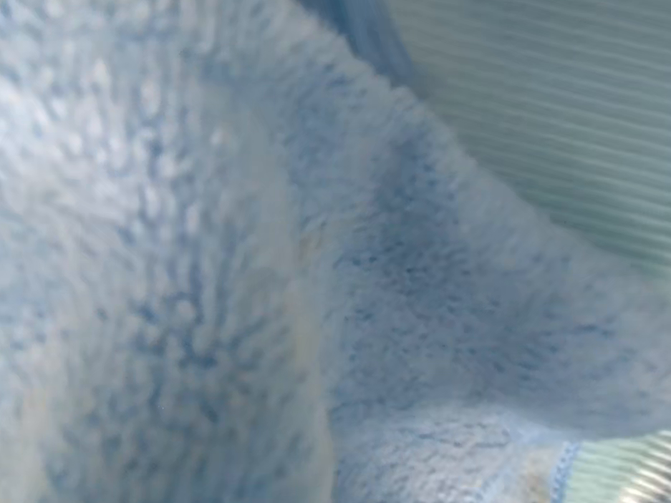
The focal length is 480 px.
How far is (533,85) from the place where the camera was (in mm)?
111

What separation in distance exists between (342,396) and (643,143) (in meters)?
0.080

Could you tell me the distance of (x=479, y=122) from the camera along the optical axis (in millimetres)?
111

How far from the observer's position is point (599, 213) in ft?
0.396

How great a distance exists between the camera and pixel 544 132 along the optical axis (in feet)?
0.374

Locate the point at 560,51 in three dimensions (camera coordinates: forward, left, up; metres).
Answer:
(0.110, -0.044, 0.038)

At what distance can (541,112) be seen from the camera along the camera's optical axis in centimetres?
11.3

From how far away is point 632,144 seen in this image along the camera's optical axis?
0.118 meters

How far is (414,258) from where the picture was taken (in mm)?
102

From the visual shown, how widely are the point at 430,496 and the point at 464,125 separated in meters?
0.078

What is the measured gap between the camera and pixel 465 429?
0.117m

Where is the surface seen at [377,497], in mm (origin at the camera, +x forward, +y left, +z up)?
(115, -8, -52)

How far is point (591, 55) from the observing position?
112mm

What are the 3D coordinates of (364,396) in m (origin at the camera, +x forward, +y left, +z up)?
(0.109, -0.005, -0.029)

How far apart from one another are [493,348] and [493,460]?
0.097 feet
